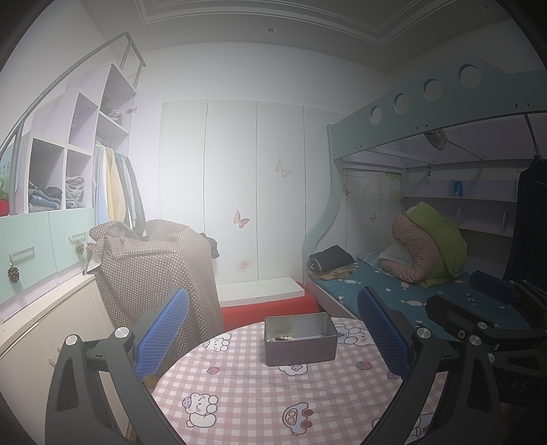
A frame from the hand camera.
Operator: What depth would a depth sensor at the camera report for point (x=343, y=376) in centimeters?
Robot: 31.9 centimeters.
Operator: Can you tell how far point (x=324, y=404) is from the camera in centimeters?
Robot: Maybe 25.4 centimeters.
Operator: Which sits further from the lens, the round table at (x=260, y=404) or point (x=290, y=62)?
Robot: I'd go with point (x=290, y=62).
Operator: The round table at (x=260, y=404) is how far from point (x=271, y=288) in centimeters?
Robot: Around 127.5 centimeters, point to point.
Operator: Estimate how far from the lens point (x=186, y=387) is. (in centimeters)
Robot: Approximately 28.9 centimeters.
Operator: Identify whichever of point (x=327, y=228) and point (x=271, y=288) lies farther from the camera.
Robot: Point (x=327, y=228), it's more distant.
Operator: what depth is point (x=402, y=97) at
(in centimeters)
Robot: I'd estimate 89.3 centimeters.
